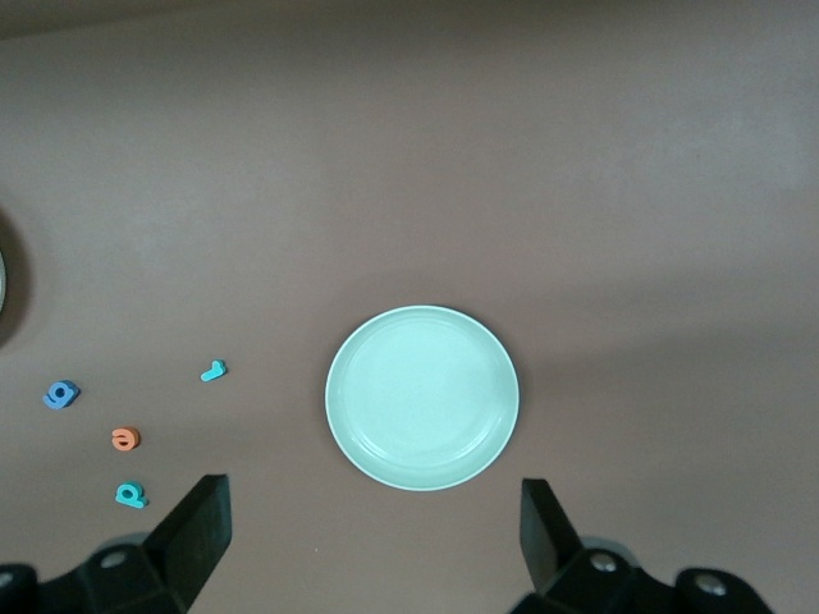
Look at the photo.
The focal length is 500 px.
Q1. Relative to the gripper, how far over to the left or right is the pale mint-green plate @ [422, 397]? Answer in a sentence.
A1. The side offset from the fingertips to the pale mint-green plate works out to 2.5 cm right.

Q2. Forward distance along the gripper's axis, fingertips to the pale mint-green plate? Answer in a sentence.
A2. The fingertips would draw level with the pale mint-green plate after a forward move of 35.7 cm.

